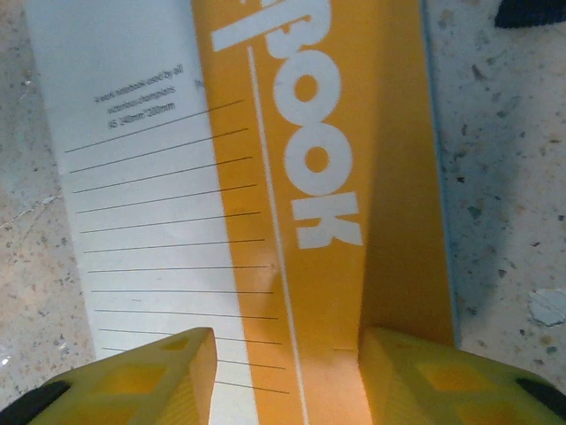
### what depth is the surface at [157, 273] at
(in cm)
12.4 centimetres.

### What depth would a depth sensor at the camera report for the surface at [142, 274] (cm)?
12.8 centimetres.

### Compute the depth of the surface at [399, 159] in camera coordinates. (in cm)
8.3 centimetres.

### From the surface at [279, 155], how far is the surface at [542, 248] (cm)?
6.6 centimetres.

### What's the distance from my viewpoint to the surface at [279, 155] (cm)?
9.7 centimetres.

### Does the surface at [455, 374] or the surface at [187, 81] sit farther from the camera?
The surface at [187, 81].

